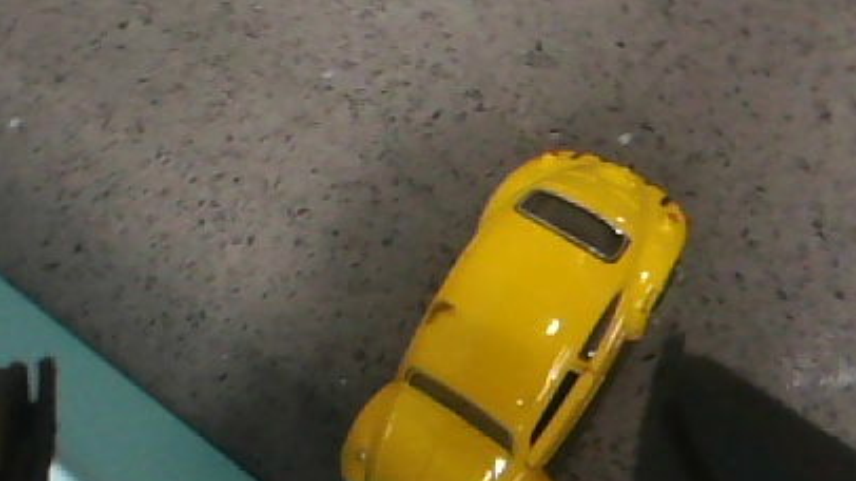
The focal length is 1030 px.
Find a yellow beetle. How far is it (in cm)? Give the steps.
Pixel: (557, 281)
Endpoints: (433, 304), (590, 400)
Apparent span = √((590 − 433)² + (400 − 304)²) = 184 px
Actual span ≈ 4.3 cm
Depth = focal length × actual span / apparent span = 1030 × 4.3 / 184 = 24.1 cm
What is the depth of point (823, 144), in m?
0.255
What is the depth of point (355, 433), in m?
0.253
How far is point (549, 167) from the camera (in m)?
0.254
